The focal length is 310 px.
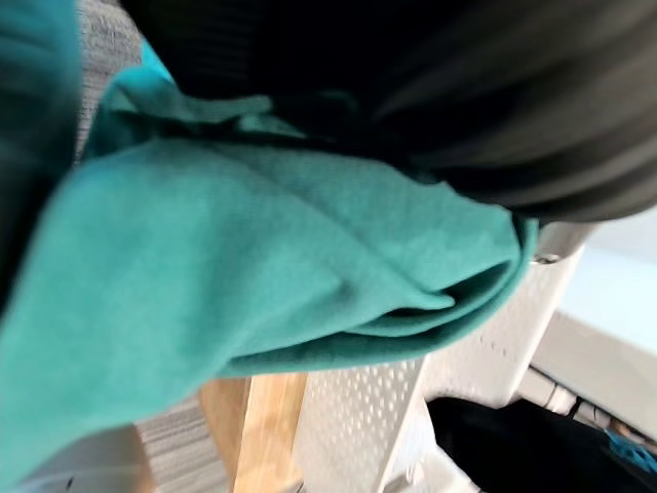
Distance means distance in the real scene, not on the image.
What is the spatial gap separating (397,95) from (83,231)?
0.066 meters

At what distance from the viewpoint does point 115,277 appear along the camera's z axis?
63 mm

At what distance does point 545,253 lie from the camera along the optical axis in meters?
0.121

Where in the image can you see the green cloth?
(258, 258)

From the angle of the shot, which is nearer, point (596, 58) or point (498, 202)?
point (596, 58)

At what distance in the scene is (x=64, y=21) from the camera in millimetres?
72

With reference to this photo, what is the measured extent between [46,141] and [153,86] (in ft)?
0.084

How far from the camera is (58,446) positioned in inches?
3.00

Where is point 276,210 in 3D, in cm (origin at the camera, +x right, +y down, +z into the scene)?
(-1.3, -1.0, 6.7)

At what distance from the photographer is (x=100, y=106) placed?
0.068m

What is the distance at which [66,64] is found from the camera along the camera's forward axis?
2.81 inches

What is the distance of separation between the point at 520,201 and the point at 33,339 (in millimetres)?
107

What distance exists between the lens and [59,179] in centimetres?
6.8

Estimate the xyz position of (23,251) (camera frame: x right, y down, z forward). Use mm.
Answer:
(-62, -1, 61)

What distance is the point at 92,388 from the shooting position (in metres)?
0.068

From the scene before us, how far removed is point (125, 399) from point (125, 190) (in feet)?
0.154
